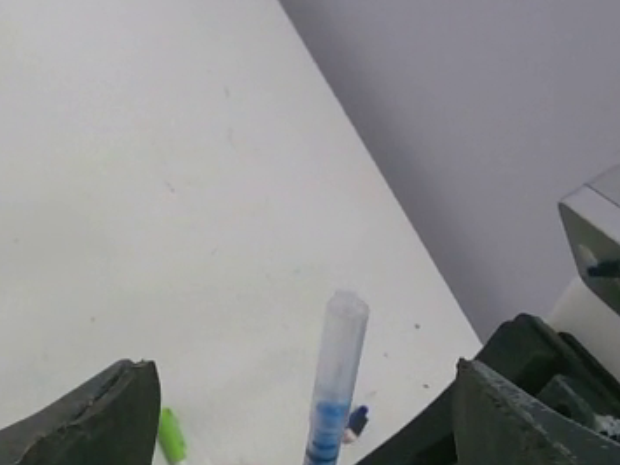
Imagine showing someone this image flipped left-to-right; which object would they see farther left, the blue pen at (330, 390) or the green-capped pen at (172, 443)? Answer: the blue pen
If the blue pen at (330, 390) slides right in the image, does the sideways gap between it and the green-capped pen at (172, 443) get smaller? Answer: no
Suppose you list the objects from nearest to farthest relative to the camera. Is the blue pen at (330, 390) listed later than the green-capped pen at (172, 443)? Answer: no
